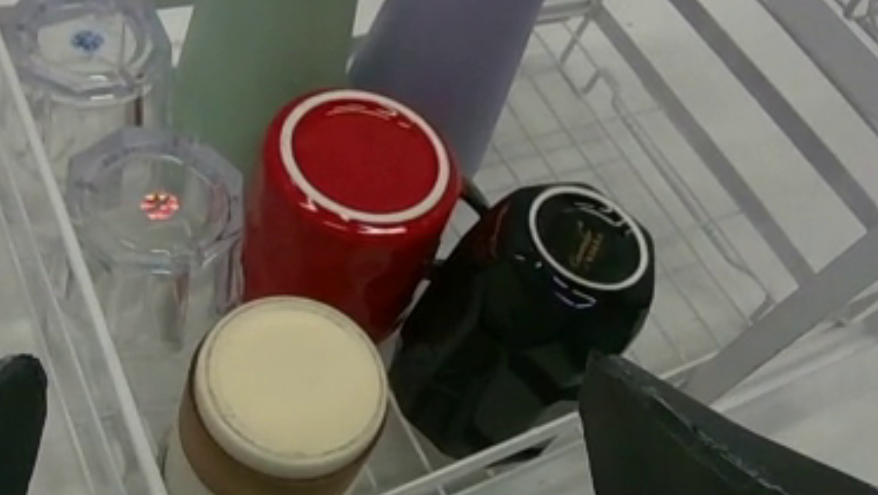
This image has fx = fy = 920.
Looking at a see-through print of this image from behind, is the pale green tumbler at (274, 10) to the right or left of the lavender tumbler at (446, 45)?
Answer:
Right.
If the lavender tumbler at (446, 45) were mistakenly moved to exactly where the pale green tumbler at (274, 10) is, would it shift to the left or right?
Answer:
Left.
